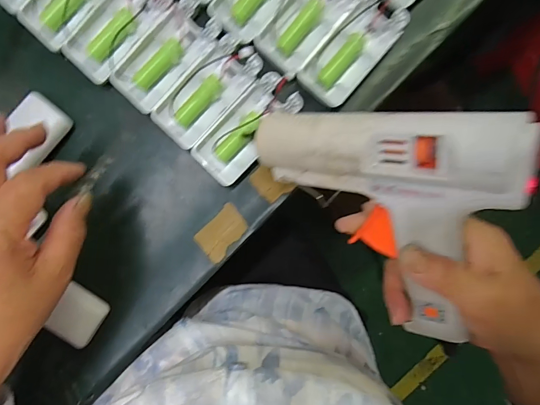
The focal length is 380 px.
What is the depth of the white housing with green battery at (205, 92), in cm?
32.1
